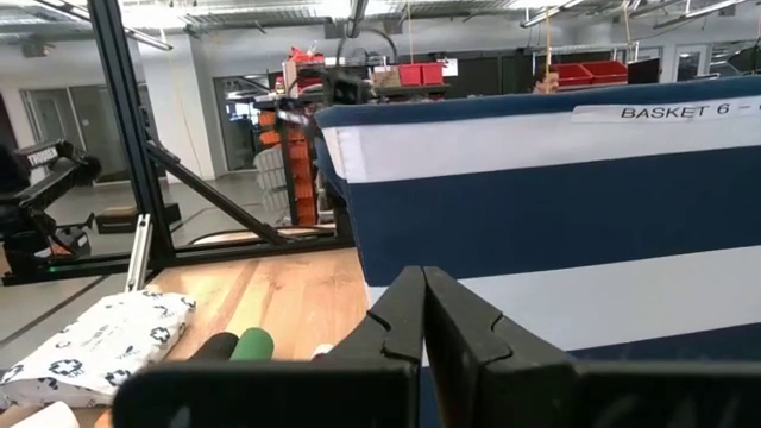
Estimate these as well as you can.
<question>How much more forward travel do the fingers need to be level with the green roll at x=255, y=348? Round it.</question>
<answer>Something like 22 centimetres.</answer>
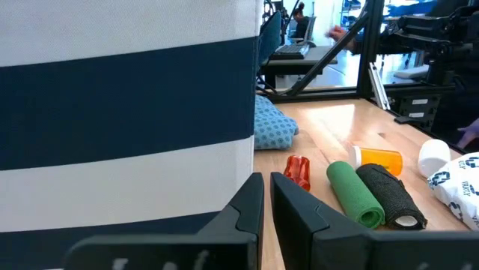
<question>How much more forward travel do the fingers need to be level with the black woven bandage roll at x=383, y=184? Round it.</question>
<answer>Something like 17 centimetres.</answer>
